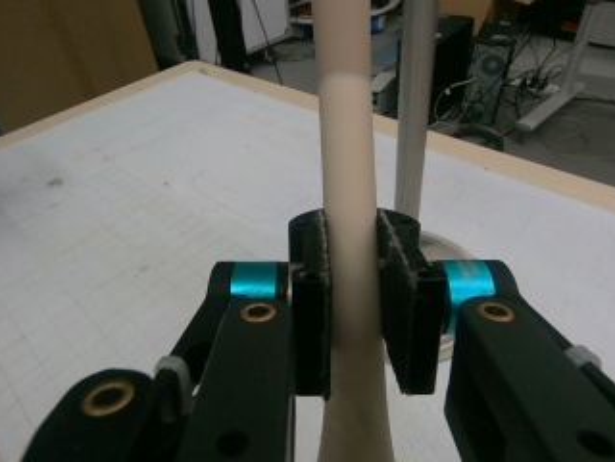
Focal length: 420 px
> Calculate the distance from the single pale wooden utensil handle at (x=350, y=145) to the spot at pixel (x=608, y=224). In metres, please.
Around 0.402 m, point to point.
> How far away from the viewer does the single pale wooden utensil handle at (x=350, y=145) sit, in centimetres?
That's 10.1 cm.
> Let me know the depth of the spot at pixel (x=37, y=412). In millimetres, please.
The depth is 305 mm.
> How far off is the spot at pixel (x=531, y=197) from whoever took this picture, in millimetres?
Depth: 433 mm.
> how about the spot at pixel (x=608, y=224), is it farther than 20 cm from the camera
Yes
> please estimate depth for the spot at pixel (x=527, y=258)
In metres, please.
I'd estimate 0.371 m.
